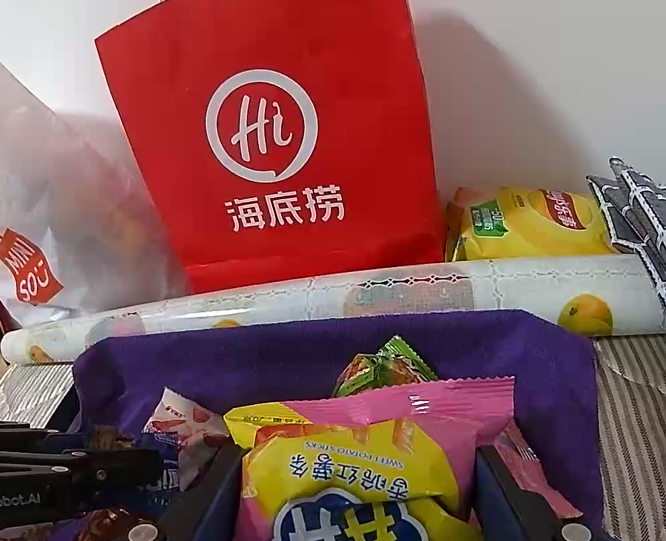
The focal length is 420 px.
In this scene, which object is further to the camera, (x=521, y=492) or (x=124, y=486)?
(x=124, y=486)

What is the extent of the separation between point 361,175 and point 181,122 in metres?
0.141

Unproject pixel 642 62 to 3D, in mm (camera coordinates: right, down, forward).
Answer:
(285, -219, 279)

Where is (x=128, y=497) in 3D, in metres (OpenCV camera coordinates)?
(-0.103, 0.105, 0.161)

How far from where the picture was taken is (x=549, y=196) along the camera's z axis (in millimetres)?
332

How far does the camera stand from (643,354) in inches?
8.70

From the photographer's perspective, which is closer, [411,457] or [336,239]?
[411,457]

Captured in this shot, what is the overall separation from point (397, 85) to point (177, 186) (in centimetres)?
18.6

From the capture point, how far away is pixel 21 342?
364mm

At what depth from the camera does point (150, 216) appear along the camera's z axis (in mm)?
383

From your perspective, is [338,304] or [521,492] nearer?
[521,492]

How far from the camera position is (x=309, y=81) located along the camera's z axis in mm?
250

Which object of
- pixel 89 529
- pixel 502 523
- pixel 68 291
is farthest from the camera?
pixel 68 291

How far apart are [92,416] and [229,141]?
227mm

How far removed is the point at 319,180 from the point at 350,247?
0.056 meters

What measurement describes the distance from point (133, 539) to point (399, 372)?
14.8cm

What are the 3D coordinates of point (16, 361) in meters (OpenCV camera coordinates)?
(-0.378, 0.085, 0.378)

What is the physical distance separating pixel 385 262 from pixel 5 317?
0.777 m

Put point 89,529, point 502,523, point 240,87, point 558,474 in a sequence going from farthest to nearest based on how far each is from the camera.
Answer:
point 240,87, point 89,529, point 558,474, point 502,523

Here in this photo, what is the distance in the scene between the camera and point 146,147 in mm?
299

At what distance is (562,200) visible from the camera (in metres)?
0.324

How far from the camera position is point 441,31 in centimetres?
32.3

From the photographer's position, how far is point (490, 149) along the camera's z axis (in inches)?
14.46
